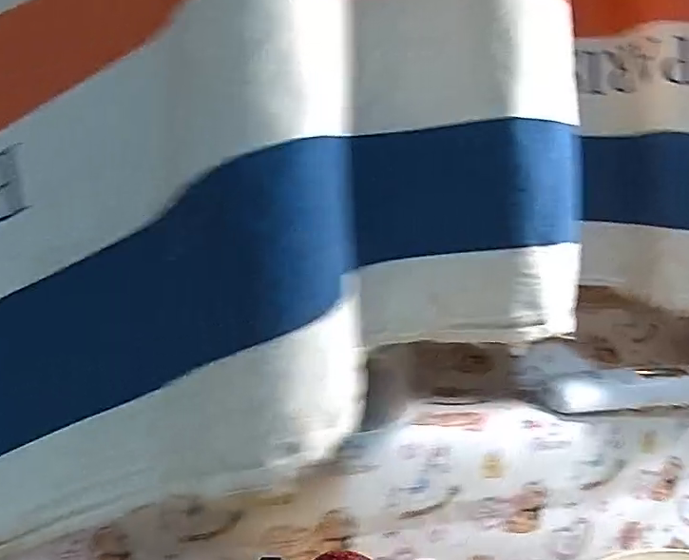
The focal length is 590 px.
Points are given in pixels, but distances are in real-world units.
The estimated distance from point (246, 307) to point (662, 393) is 307 mm.
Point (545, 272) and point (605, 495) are 193 mm apart.
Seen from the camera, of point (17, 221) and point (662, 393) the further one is point (662, 393).
